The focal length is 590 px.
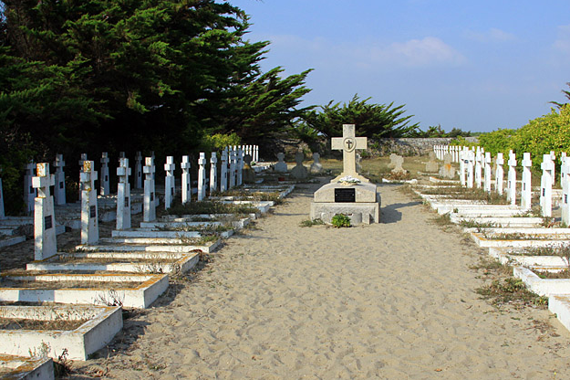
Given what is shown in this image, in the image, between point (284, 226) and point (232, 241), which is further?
point (284, 226)

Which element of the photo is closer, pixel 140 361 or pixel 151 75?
pixel 140 361

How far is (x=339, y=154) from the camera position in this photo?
43.5 meters

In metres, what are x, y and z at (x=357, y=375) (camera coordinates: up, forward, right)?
(-1.55, 4.83, 0.61)

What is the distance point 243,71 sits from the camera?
3450 centimetres

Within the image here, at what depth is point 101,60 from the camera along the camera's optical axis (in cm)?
1669

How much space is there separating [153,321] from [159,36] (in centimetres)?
1295

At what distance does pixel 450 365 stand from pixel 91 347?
3172mm

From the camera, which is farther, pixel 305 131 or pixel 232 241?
pixel 305 131

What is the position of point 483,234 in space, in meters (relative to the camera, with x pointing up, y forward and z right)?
(-0.82, 10.68, 3.68)

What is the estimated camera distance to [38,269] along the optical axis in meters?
8.14

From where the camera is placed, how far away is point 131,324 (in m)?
6.10

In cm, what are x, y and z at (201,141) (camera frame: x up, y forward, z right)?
(194, 2366, -334)

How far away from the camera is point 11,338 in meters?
5.17

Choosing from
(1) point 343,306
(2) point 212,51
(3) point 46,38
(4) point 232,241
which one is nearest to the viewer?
(1) point 343,306

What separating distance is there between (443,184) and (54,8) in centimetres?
1465

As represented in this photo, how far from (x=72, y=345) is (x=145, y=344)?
688 mm

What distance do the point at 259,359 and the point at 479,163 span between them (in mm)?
16195

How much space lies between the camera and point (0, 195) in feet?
42.8

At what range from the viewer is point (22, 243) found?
11.1 meters

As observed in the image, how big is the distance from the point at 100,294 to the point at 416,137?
143 ft

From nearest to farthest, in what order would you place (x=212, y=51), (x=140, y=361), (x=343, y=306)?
1. (x=140, y=361)
2. (x=343, y=306)
3. (x=212, y=51)

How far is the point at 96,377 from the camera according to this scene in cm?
481
